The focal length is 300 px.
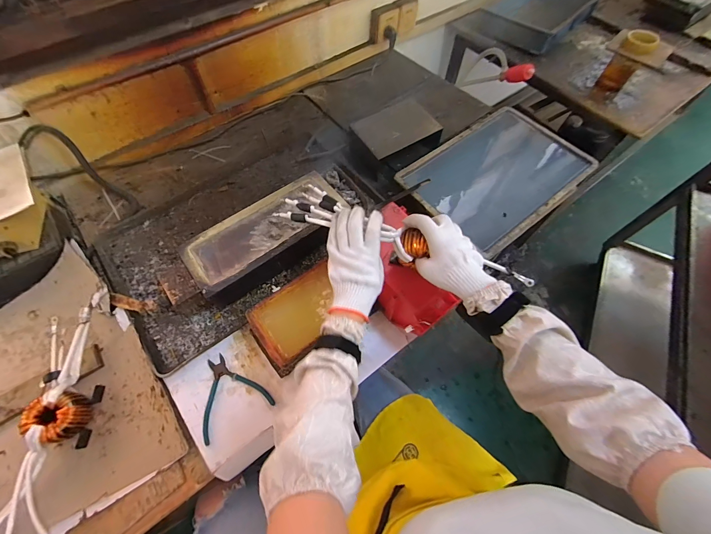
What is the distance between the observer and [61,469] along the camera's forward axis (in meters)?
0.54

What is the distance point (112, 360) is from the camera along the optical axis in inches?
24.32

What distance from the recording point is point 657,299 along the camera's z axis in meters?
1.42

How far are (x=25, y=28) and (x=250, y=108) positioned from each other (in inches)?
19.50

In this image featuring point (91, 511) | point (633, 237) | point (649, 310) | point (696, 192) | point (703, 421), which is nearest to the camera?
point (91, 511)

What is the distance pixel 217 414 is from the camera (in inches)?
21.85

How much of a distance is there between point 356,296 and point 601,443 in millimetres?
313

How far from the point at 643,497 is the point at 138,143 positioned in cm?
118.8

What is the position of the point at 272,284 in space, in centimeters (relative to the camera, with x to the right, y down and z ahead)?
(-18.2, 3.8, 66.6)

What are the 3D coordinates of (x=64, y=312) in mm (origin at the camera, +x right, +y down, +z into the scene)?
(-630, 99, 660)

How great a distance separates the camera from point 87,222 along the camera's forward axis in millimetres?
763

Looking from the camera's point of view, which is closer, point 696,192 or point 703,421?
point 703,421

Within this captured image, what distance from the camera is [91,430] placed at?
0.56 meters

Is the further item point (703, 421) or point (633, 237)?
point (633, 237)

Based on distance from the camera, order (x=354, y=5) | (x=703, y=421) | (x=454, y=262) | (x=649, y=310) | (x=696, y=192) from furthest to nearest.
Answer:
1. (x=649, y=310)
2. (x=696, y=192)
3. (x=354, y=5)
4. (x=703, y=421)
5. (x=454, y=262)

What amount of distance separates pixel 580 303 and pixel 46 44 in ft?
6.77

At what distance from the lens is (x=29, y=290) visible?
66.8 centimetres

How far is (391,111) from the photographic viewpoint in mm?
816

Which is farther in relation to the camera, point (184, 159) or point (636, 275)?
point (636, 275)

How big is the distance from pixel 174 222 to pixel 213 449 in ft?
1.70

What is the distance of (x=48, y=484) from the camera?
52.3cm

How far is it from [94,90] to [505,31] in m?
1.41

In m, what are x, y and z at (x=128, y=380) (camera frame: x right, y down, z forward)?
(-0.446, 0.222, 0.598)
